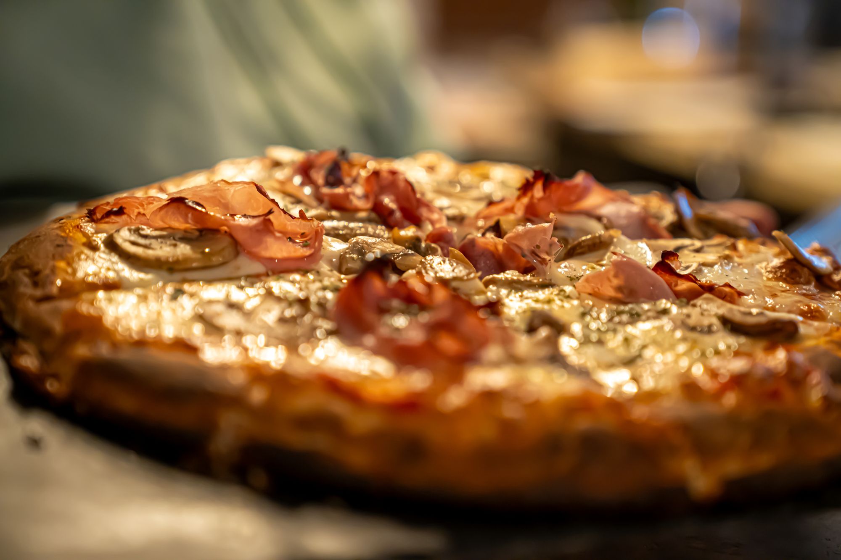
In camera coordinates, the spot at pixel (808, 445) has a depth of 30.8 centimetres.
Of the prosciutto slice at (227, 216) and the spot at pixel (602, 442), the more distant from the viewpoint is the prosciutto slice at (227, 216).
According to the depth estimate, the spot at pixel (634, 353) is 31.7 centimetres from the camera.
